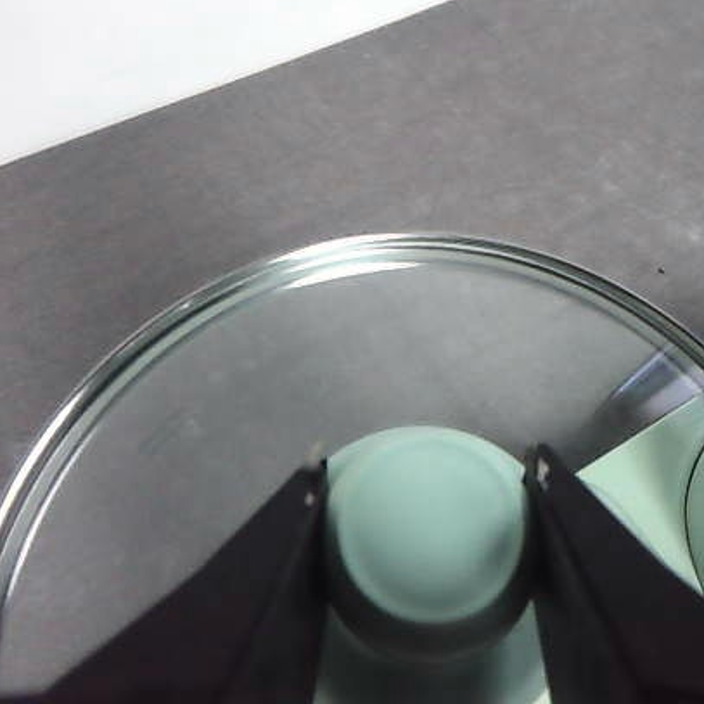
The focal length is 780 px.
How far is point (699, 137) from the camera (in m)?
0.56
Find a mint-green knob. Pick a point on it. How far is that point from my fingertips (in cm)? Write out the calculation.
Where the fingertips would meet: at (434, 478), depth ≈ 12.3 cm
Mint-green knob: at (428, 575), depth ≈ 10.0 cm
Ahead = object depth - fingertip depth = 10.0 - 12.3 = -2.3 cm
Right of the fingertips ≈ -0.1 cm
Down from the fingertips ≈ 0.6 cm
Distance = √(ahead² + right² + down²) = √((-2.3)² + (-0.1)² + 0.6²) = 2.4 cm
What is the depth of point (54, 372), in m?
0.42
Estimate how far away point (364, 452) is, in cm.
10.9
